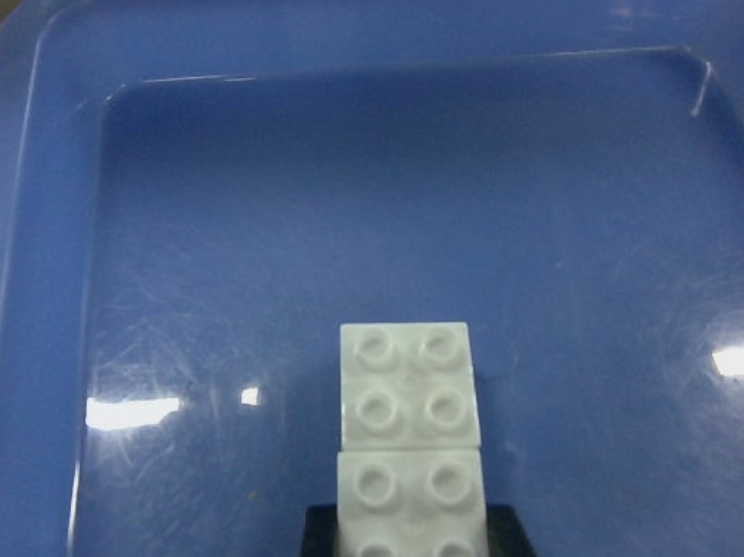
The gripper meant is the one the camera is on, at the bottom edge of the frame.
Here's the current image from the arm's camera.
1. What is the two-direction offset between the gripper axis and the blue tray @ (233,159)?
0.054 m left / 0.100 m up
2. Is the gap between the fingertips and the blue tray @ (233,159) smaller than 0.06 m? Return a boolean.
False
